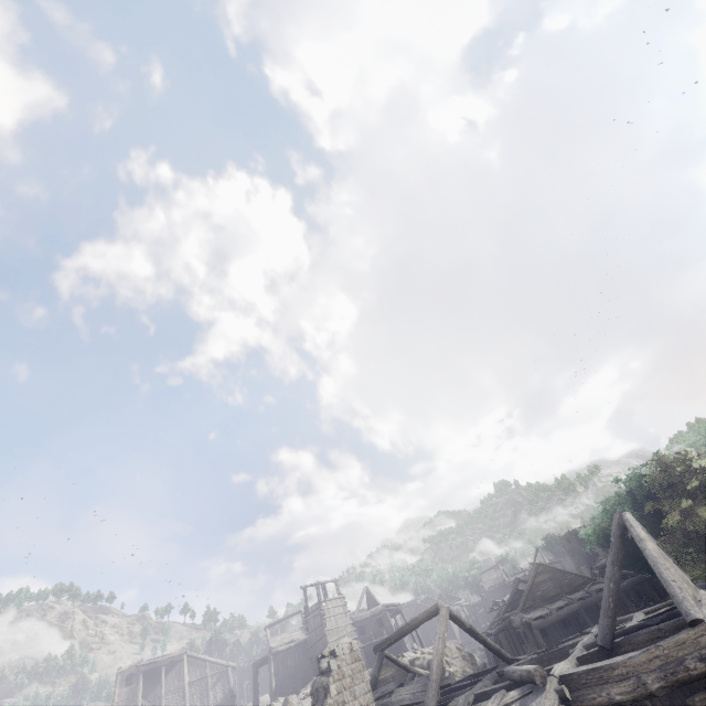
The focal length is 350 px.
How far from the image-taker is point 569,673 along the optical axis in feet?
34.3

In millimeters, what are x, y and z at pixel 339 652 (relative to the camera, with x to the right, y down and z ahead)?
(-484, 10506, 12383)

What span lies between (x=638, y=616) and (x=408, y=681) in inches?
407

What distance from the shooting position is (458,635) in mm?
69625

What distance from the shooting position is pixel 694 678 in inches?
350

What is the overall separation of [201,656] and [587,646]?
4886 centimetres

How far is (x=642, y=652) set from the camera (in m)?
9.66

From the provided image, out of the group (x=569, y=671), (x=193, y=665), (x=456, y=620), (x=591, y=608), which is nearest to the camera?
(x=569, y=671)

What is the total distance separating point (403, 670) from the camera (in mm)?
18797

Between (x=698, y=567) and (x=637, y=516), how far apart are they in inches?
352

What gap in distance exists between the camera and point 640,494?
30.4 meters

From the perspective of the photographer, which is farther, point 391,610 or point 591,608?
point 391,610

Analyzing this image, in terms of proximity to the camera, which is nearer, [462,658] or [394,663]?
[394,663]

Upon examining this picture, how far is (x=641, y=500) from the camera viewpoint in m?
30.0

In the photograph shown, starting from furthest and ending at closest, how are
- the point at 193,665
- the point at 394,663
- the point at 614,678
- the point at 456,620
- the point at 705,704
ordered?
the point at 193,665 → the point at 394,663 → the point at 456,620 → the point at 614,678 → the point at 705,704

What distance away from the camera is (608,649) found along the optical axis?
11.7m

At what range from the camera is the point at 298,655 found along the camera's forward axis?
40594mm

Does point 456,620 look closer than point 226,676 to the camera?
Yes

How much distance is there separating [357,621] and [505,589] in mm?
44783

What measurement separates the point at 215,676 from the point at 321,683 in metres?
45.6

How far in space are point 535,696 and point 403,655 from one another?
31196 millimetres

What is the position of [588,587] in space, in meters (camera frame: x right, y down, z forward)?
(22.37, 22.27, 33.53)

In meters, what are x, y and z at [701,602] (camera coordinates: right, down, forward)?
(11.67, 8.38, 11.84)
